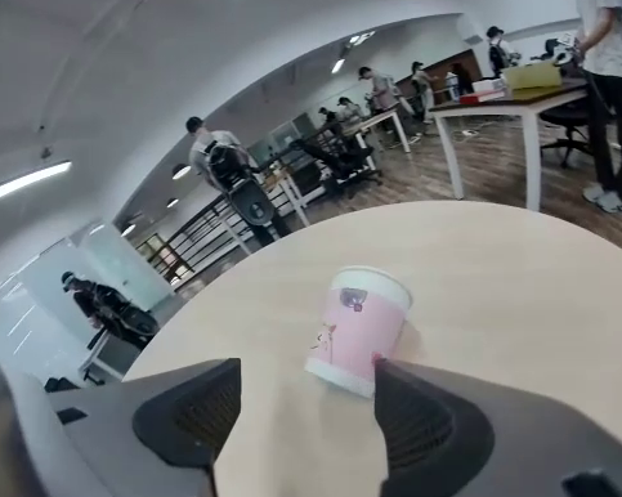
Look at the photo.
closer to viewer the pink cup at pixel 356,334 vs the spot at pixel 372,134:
pink cup at pixel 356,334
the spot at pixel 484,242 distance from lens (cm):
17.8
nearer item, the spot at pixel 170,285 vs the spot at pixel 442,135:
spot at pixel 442,135
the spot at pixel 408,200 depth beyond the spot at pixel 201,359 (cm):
150.2
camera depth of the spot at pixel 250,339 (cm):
24.9
